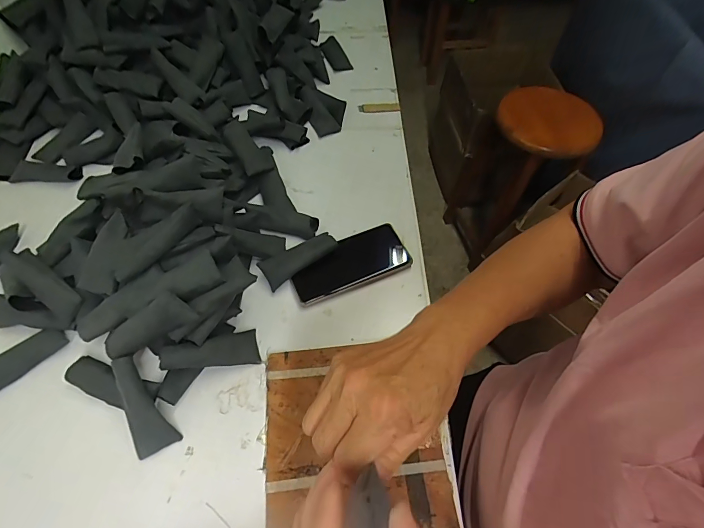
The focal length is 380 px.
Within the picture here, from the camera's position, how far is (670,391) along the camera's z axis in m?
0.214

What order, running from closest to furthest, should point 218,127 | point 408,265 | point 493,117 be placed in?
1. point 408,265
2. point 218,127
3. point 493,117

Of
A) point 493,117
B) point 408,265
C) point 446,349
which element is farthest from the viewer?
point 493,117

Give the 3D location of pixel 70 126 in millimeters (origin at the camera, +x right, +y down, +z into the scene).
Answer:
(-488, -238, 655)

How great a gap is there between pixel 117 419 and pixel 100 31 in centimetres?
61.0

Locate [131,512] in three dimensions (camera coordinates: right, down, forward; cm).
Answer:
(-21.2, 23.9, 36.3)

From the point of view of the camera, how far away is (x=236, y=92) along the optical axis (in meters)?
0.684

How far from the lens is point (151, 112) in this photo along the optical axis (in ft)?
1.982

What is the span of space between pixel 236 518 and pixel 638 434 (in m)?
0.345

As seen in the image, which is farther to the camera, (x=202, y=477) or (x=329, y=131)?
(x=329, y=131)

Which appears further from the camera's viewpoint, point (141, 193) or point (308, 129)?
point (308, 129)

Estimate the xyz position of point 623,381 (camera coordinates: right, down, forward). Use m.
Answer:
(0.169, 0.073, 0.234)

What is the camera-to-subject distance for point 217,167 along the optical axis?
0.543m

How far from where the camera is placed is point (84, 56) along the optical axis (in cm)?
61.9

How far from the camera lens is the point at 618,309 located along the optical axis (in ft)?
0.856

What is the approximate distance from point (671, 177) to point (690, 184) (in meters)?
0.020

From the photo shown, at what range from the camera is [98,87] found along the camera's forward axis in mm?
616

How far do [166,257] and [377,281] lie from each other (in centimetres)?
25.8

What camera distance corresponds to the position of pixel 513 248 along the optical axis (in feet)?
1.080

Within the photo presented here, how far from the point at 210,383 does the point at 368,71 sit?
651 millimetres

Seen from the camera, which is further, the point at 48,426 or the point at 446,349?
the point at 48,426

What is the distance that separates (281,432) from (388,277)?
0.228 meters

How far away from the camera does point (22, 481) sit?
0.382 meters
